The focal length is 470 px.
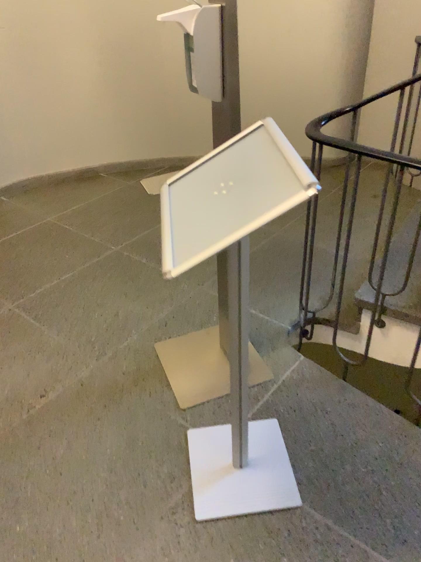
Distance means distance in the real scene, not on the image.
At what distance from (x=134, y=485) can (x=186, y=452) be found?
20 centimetres

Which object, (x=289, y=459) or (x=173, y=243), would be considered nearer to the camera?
(x=173, y=243)

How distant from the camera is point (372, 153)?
4.71ft

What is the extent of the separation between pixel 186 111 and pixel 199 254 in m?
3.05

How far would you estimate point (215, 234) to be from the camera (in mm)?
876

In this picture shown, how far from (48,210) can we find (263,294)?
1756mm

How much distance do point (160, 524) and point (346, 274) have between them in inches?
46.4

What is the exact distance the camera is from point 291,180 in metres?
0.86

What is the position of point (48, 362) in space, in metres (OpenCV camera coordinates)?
(-0.69, 0.37, 1.99)

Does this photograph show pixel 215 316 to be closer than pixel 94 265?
Yes

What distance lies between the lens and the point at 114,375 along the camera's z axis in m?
1.91

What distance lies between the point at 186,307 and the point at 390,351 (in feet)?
3.17

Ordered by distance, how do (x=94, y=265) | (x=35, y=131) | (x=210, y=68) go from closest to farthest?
(x=210, y=68) → (x=94, y=265) → (x=35, y=131)

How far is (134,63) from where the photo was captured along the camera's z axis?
3402mm

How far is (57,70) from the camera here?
3.30 metres

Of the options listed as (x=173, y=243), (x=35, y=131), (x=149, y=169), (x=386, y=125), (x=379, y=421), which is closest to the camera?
(x=173, y=243)

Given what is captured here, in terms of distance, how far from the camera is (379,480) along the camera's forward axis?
1.48 metres

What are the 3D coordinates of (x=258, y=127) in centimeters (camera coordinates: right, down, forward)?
(12, -35, 111)

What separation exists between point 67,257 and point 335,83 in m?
2.26

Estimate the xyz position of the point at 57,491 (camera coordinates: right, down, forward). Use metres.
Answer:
(-0.49, 0.70, 1.50)

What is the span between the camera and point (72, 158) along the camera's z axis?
366 centimetres

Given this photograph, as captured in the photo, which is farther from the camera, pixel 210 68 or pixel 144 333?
pixel 144 333

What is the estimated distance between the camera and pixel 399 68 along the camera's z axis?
10.7 feet
